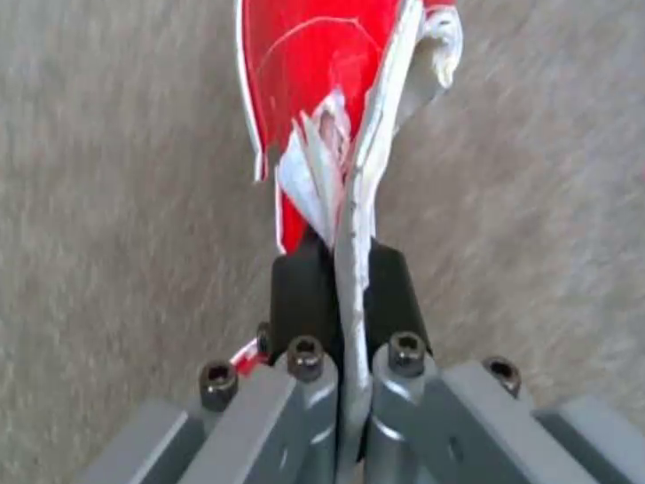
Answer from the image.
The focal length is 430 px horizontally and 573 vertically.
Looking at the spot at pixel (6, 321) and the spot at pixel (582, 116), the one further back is the spot at pixel (582, 116).
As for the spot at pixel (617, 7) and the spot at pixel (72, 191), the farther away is the spot at pixel (617, 7).
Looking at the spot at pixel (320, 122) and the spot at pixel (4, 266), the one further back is the spot at pixel (4, 266).
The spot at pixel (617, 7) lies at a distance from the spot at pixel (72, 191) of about 29.5 cm.
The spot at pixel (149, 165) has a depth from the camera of 18.9 cm.
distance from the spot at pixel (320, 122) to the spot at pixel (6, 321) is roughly 14.4 cm
